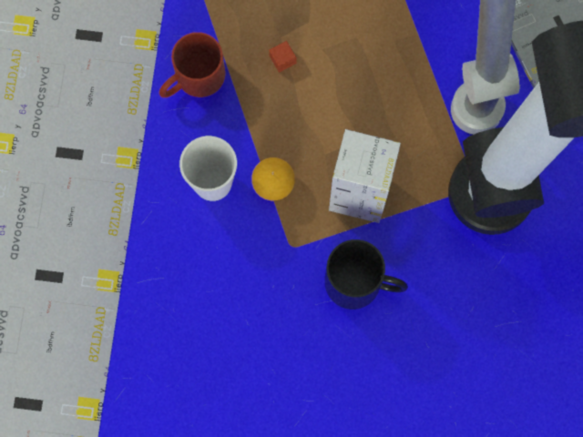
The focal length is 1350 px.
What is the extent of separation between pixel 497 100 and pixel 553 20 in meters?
0.193

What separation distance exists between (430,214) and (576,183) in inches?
8.66

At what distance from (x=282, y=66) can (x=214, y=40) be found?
114 millimetres

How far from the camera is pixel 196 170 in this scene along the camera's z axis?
1.969 meters

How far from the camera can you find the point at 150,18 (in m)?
2.745

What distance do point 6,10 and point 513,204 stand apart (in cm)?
133.8

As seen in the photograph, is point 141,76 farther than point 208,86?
Yes

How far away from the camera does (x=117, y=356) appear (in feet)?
6.331

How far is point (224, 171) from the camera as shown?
78.14 inches

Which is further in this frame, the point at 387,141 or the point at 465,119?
the point at 465,119

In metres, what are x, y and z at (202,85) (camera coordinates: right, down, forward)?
(-0.129, -0.193, 1.959)

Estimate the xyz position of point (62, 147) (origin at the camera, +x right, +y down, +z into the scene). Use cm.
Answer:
(-45.5, -14.0, 268.6)

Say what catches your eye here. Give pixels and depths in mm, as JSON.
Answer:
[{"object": "block", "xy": [282, 56], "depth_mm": 1995}, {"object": "mug", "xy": [358, 275], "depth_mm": 1951}]

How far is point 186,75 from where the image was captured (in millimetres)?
2017

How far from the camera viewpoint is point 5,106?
8.875 ft

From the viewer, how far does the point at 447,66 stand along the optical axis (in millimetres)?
2024

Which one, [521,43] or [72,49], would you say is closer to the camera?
[521,43]

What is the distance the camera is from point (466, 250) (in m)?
1.963
